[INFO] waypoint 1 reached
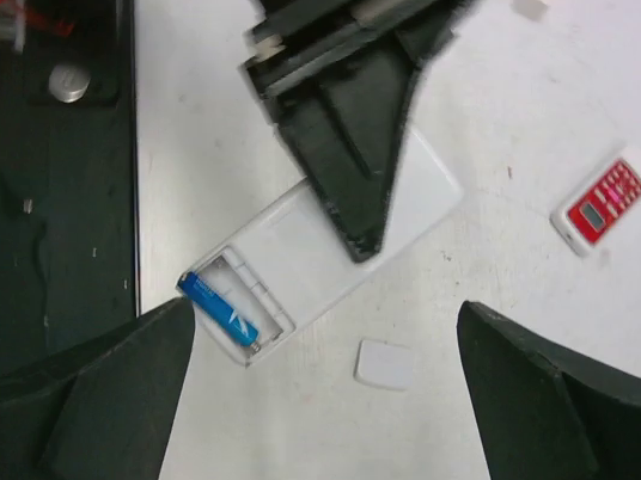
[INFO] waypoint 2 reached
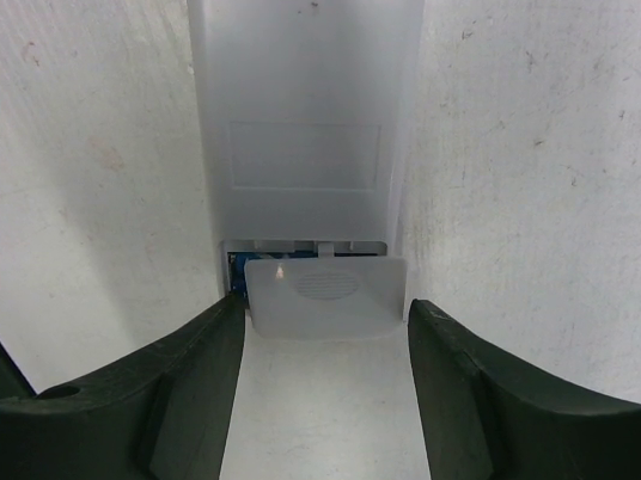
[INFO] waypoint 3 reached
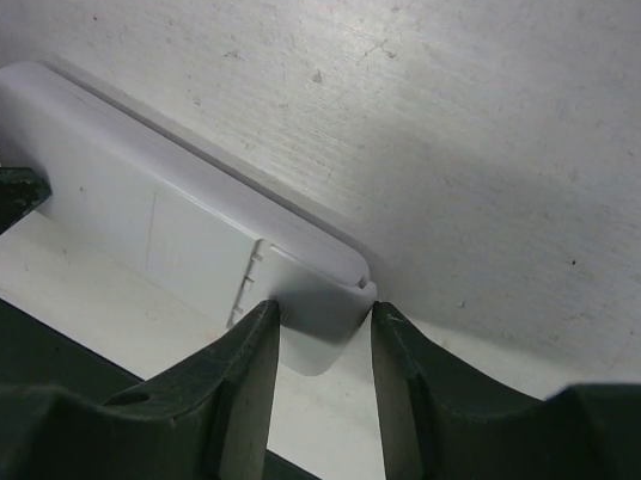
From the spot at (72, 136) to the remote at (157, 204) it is 32 millimeters.
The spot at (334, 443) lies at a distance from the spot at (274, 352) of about 106 millimeters.
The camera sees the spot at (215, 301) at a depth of 158 millimeters.
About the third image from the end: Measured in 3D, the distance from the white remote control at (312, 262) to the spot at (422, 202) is 55 millimeters.
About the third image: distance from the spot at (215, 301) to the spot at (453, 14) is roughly 110 millimeters
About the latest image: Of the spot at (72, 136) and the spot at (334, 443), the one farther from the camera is the spot at (334, 443).
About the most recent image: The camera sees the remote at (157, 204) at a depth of 143 millimeters.
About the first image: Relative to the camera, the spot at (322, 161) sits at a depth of 198 millimeters.
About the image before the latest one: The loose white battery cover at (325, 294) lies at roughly 141 millimeters from the camera.
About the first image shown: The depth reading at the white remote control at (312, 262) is 208 millimeters.
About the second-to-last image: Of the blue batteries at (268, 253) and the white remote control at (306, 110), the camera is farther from the blue batteries.
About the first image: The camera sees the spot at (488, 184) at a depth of 451 millimeters.
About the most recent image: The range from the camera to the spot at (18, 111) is 147 millimeters.
